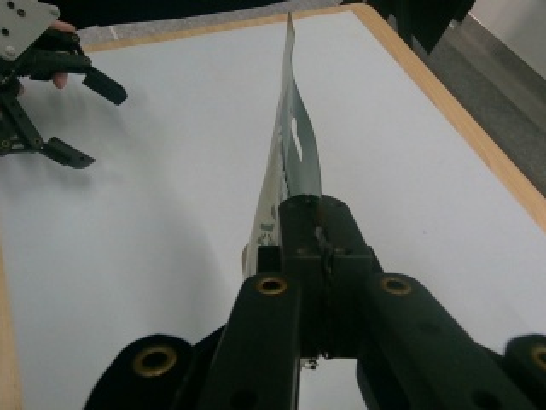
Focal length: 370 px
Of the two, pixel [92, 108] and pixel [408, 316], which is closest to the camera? pixel [408, 316]
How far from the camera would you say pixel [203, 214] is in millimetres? 359
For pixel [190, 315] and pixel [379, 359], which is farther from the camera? pixel [190, 315]
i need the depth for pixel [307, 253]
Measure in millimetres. 84
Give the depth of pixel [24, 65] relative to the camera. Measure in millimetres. 318
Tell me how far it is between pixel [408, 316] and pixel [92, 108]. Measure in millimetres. 423
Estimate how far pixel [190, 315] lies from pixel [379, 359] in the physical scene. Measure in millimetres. 271
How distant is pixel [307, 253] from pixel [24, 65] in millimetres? 346
